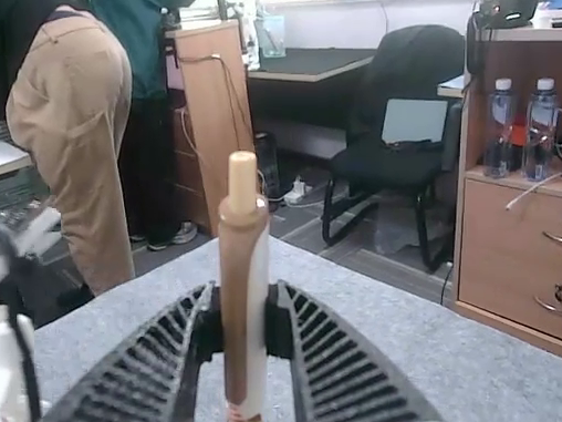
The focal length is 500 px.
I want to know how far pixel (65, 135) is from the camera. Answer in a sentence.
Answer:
Seen from the camera, pixel (65, 135) lies at a depth of 109.0 cm.
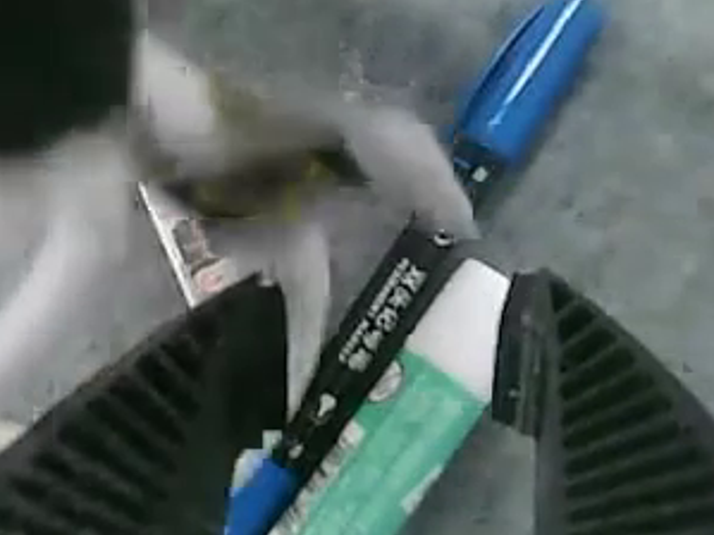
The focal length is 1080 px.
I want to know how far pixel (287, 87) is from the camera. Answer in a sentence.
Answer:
Seen from the camera, pixel (287, 87) lies at a depth of 22.6 cm.
